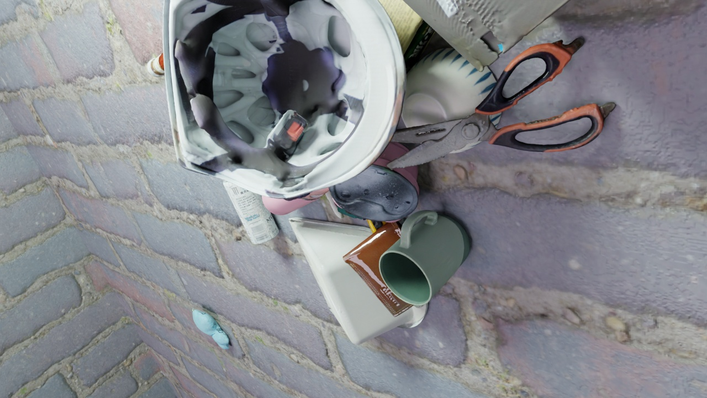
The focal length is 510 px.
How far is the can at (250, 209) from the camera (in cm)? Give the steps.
Edges: (229, 182), (259, 244)
Real span ≈ 13.3 cm
Apparent span = sqrt((259 - 229)^2 + (244 - 182)^2) = 69 px
Distance from the camera = focal length * real span / apparent span = 510 * 13.3 / 69 = 98.3 cm
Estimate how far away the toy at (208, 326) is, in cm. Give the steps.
Edges: (192, 311), (229, 343)
Real span ≈ 15.1 cm
Apparent span = sqrt((229 - 192)^2 + (343 - 311)^2) = 49 px
Distance from the camera = focal length * real span / apparent span = 510 * 15.1 / 49 = 157.2 cm
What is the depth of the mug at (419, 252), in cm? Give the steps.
Edges: (452, 218), (395, 294)
Real span ≈ 12.5 cm
Apparent span = sqrt((452 - 395)^2 + (294 - 218)^2) = 95 px
Distance from the camera = focal length * real span / apparent span = 510 * 12.5 / 95 = 67.1 cm
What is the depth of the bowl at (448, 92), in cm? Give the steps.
Edges: (406, 82), (496, 82)
Real span ≈ 10.0 cm
Apparent span = 496 - 406 = 90 px
Distance from the camera = focal length * real span / apparent span = 510 * 10.0 / 90 = 56.7 cm
